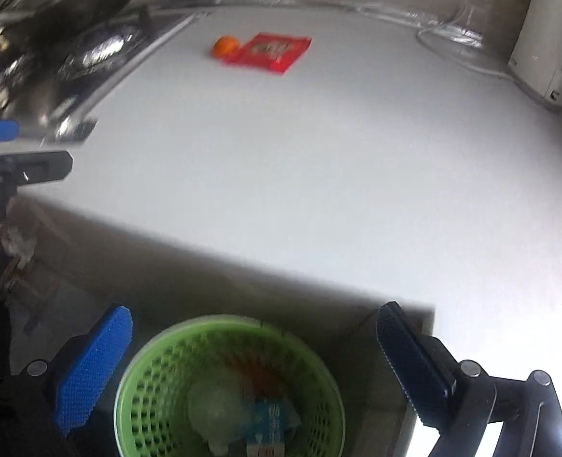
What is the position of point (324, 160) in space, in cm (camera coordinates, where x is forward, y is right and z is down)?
(25.4, 3.8, -5.9)

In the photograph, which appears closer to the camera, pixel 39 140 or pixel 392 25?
pixel 39 140

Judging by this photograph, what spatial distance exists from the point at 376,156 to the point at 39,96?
1.790 feet

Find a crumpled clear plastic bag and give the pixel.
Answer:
[216, 407]

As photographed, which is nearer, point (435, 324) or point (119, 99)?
point (435, 324)

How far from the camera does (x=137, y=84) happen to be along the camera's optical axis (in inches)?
13.55

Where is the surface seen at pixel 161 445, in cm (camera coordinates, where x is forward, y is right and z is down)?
(31.5, -16.1, 31.3)

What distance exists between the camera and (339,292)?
0.644ft

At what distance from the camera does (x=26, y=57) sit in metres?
0.47

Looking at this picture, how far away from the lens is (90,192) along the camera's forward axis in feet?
0.79

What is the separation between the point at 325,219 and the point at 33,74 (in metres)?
0.73

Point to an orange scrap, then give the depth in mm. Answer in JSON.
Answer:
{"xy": [261, 380], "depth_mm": 473}

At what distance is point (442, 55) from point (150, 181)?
0.50m

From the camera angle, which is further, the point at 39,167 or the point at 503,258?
the point at 503,258

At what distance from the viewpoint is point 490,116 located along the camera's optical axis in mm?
307

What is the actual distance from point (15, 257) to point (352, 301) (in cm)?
139.9

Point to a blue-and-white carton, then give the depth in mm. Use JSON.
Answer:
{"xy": [271, 428], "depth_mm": 417}

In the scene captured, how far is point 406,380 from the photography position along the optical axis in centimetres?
8.2

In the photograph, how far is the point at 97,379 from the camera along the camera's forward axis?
0.07m

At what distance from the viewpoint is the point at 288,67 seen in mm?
346
